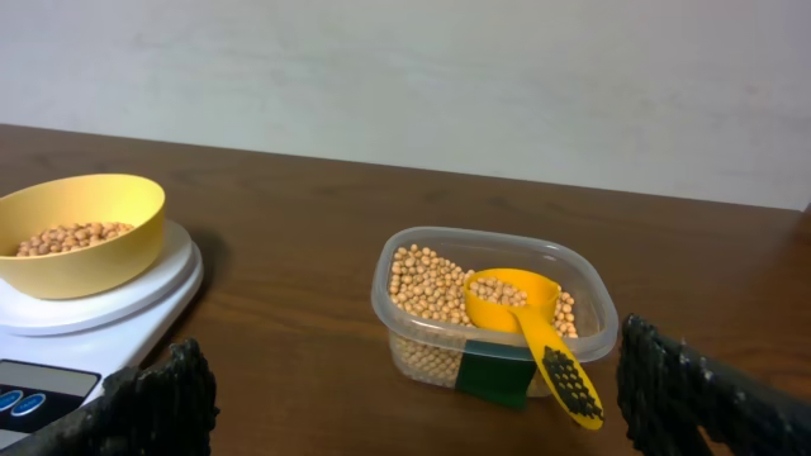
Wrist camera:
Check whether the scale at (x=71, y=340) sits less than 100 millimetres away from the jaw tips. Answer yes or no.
No

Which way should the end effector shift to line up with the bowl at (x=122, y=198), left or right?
Left

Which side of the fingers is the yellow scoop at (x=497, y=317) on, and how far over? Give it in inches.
2.4 inches to the right

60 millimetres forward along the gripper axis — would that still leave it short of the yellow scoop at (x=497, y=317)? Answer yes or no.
Yes

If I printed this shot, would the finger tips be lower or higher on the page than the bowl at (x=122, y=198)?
Lower

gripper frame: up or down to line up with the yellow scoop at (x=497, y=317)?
Down

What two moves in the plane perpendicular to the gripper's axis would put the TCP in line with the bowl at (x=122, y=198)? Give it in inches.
9.3 inches to the left and 2.0 inches down

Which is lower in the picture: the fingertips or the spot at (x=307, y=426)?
The spot at (x=307, y=426)

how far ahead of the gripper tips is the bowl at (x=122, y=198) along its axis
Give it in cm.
24.9 centimetres

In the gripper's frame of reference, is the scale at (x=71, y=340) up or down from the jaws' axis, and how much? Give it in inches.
4.4 inches down

